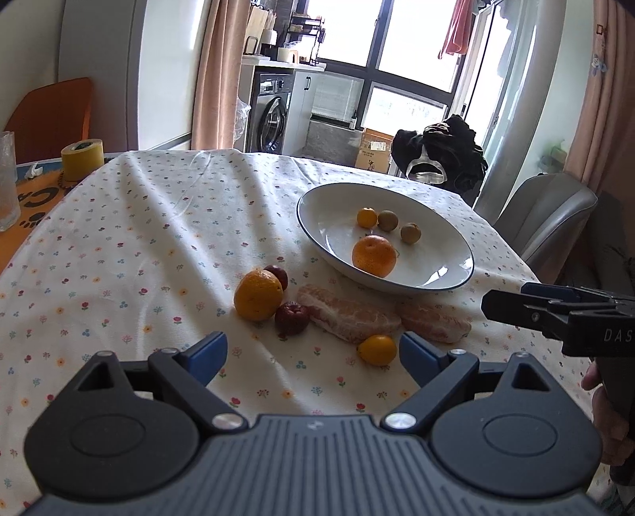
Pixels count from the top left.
Query: Tell me the width of the small yellow citrus near [378, 350] in the real world. Measure in mm. Answer in JSON.
Result: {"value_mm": 26}
Query: how far the small yellow citrus near [378, 350] from the white bowl near [439, 262]
Measure in mm. Answer in JSON.
Result: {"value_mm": 171}
Query: Is the small yellow citrus near [378, 350] nearer to the camera than the white bowl, or the other way round? Answer in JSON.
Result: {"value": "small yellow citrus"}
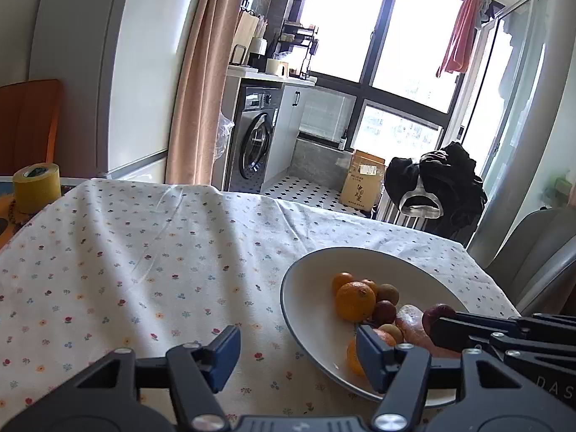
Query: Tell me the width of the large orange mandarin near [355, 299] in the real world. Measure in mm. Answer in JSON.
Result: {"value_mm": 39}
Query: how far the white plate near [322, 334] from the large orange mandarin near [355, 299]
Measure in mm. Answer in JSON.
Result: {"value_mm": 46}
